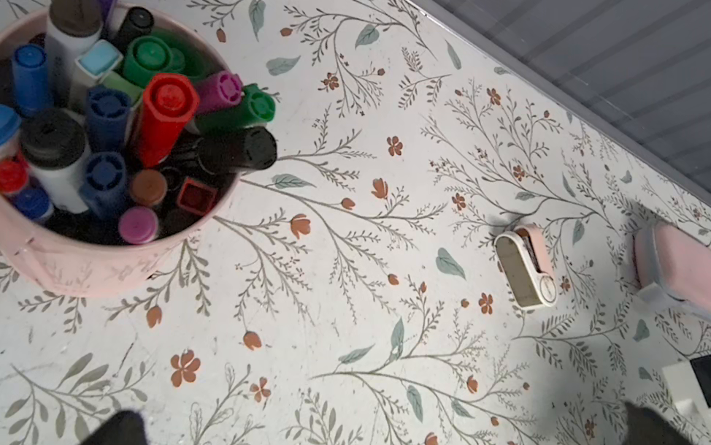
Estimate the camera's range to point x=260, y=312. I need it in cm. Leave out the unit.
31.6
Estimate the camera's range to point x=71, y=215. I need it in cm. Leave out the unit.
17.7
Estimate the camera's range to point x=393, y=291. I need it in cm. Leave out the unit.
36.8
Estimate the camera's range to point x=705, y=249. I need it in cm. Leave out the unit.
54.2
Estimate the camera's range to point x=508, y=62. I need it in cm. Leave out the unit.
51.5
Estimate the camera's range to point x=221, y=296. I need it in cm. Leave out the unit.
30.5
